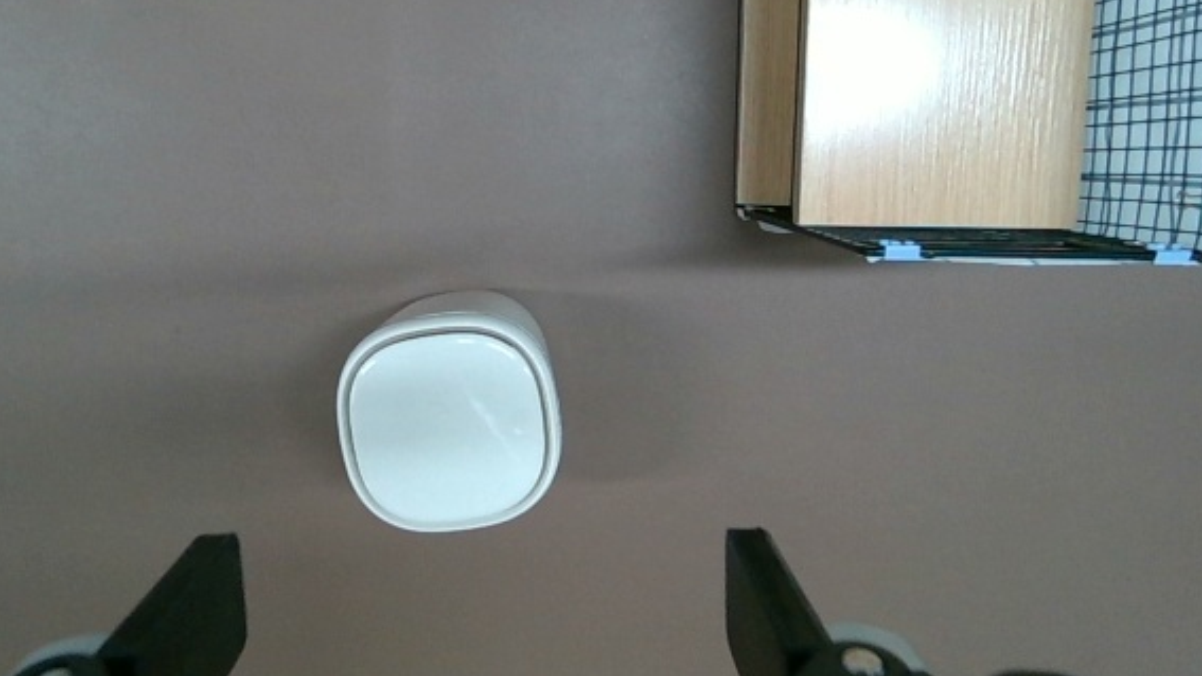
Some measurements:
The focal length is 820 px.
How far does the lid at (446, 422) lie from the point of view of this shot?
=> about 19.2 inches
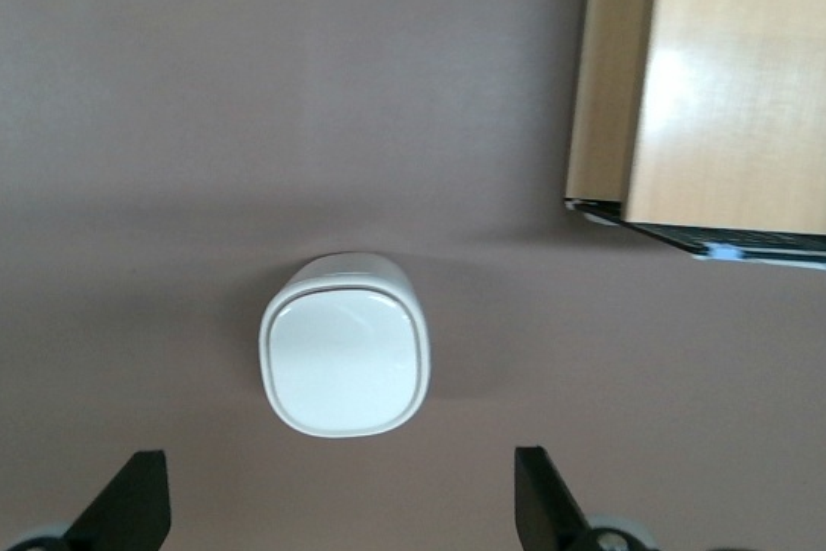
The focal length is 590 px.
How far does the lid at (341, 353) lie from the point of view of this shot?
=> about 18.0 inches
